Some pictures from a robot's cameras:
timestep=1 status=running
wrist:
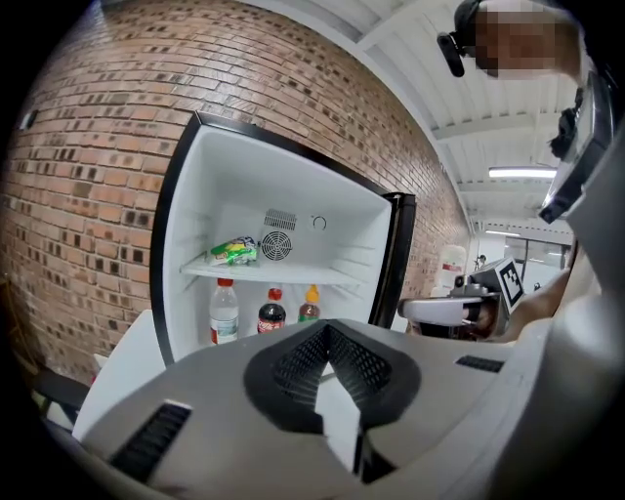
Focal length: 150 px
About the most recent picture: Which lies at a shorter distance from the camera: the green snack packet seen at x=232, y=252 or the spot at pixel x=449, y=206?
the green snack packet seen at x=232, y=252
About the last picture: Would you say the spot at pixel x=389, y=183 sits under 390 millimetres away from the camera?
no
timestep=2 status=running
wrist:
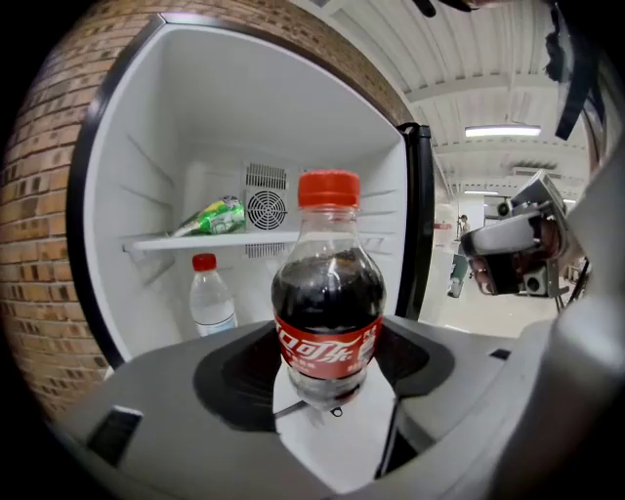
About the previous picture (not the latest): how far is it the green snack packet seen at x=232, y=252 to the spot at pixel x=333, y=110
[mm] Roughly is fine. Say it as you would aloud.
seven hundred seventy-nine millimetres
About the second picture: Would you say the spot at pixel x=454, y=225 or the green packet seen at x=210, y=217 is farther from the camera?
the spot at pixel x=454, y=225
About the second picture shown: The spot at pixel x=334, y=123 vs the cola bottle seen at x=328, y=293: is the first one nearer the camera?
no
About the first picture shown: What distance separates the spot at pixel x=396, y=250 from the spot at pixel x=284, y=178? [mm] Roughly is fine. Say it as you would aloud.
two hundred seventy-one millimetres
